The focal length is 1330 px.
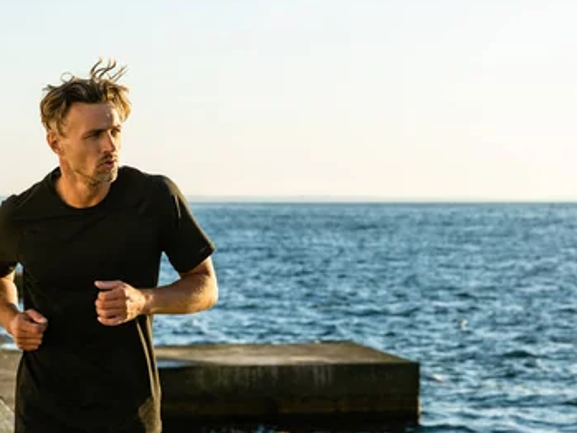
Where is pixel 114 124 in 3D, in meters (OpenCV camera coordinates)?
(-0.49, -0.26, 3.79)

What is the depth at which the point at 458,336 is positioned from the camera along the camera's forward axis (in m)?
29.2

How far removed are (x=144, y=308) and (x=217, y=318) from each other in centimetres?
2902

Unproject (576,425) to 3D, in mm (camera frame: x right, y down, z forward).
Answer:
(3626, 2637, 16951)

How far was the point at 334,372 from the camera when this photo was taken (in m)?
14.8

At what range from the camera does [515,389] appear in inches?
803

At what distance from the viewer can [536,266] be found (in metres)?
64.3

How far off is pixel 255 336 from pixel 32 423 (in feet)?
81.6

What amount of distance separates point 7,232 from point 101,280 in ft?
1.15

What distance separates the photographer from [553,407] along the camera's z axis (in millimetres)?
18452

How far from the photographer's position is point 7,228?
13.3 ft

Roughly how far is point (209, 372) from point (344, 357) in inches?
71.8

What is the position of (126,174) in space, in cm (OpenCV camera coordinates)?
(-49, -13, 403)

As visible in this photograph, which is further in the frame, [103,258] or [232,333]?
[232,333]

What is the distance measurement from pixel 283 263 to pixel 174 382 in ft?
172

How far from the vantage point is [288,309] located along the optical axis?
121 feet

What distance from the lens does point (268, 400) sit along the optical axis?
576 inches

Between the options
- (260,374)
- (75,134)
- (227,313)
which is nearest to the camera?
(75,134)

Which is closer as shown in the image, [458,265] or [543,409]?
[543,409]

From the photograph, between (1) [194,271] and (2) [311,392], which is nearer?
(1) [194,271]

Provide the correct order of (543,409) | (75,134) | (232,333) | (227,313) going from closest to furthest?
(75,134), (543,409), (232,333), (227,313)

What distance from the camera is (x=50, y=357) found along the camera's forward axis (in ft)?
12.9

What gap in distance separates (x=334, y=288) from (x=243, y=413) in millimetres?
32281
